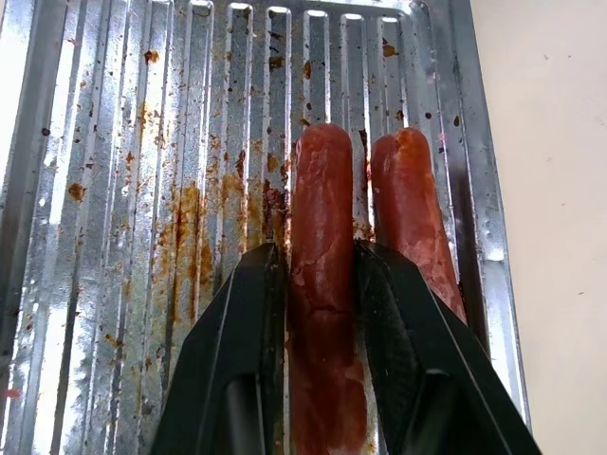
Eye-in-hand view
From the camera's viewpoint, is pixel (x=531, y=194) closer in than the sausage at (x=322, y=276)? no
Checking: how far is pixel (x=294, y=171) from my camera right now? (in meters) 0.116 m
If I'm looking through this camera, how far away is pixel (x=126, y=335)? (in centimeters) 10.3 cm
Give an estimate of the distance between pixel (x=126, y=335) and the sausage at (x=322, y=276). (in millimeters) 58 mm
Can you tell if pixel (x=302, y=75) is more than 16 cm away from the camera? no
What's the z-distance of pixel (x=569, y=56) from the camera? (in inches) 5.5 in
